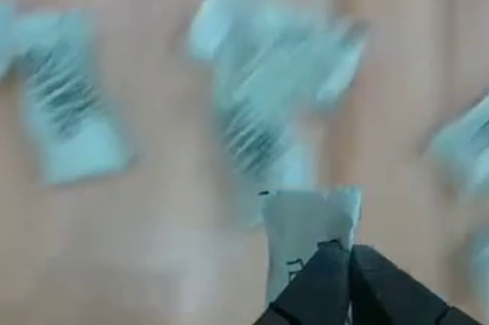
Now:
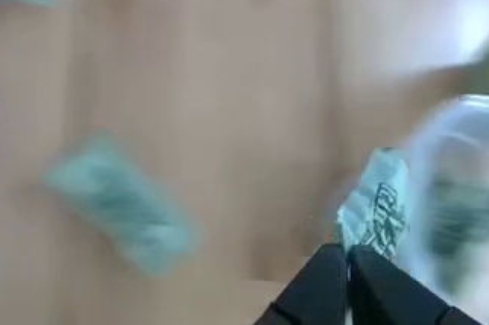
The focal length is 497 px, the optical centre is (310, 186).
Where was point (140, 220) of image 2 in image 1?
out of view
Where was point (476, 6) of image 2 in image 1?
out of view
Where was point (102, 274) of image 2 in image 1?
[481, 214]
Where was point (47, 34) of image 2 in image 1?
out of view
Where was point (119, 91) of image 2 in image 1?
[484, 23]
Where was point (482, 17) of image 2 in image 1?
out of view
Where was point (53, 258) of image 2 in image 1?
[435, 194]
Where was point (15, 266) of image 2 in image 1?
[402, 200]
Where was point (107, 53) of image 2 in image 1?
out of view
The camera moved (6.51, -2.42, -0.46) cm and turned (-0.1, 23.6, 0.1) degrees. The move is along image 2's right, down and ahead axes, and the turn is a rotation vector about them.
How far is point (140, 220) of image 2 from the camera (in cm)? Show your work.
In image 1: out of view, so can't triangulate
Estimated depth ≈ 19.5 cm
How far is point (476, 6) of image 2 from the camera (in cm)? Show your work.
In image 1: out of view, so can't triangulate
Estimated depth ≈ 35.1 cm
